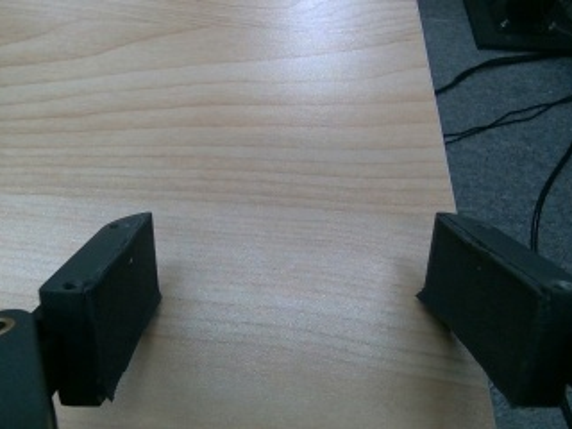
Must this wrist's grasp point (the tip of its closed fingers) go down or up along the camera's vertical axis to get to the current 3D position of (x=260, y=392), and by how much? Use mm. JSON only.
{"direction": "down", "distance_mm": 36}

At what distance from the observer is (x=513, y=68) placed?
1.250 meters

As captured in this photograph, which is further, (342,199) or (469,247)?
(342,199)

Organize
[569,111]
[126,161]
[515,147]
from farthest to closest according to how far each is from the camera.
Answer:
[569,111]
[515,147]
[126,161]

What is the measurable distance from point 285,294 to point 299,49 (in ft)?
0.328

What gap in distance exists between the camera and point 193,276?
106mm

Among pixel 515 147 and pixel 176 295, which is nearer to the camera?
pixel 176 295

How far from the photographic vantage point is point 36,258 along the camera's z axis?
0.348 ft

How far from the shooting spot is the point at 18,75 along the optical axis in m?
0.140

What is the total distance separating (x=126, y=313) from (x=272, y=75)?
0.346 feet

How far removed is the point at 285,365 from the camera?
97mm

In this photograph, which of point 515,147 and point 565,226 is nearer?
point 565,226

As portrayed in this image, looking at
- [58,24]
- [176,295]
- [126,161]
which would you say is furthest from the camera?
[58,24]

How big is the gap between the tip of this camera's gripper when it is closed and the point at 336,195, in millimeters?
21

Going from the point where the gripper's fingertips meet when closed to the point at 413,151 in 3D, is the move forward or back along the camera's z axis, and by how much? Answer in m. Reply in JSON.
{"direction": "forward", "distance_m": 0.019}

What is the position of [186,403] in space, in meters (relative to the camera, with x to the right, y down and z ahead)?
(-0.024, 0.045, 0.091)

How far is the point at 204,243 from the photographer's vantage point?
0.111 meters

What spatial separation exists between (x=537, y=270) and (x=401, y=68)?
0.107 metres

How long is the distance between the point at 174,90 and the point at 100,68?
0.104ft

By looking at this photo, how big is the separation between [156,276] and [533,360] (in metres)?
0.079

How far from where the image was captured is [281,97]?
0.141m

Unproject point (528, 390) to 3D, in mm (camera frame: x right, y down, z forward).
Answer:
(40, 29, 66)

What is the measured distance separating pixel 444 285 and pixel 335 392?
0.120 feet

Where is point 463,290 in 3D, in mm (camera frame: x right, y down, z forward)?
(35, 15, 79)

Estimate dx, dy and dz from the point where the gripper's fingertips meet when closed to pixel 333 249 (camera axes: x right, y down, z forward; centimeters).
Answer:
(1.2, 0.4, 0.0)

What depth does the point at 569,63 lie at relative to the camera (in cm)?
127.3

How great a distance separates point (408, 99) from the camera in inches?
5.64
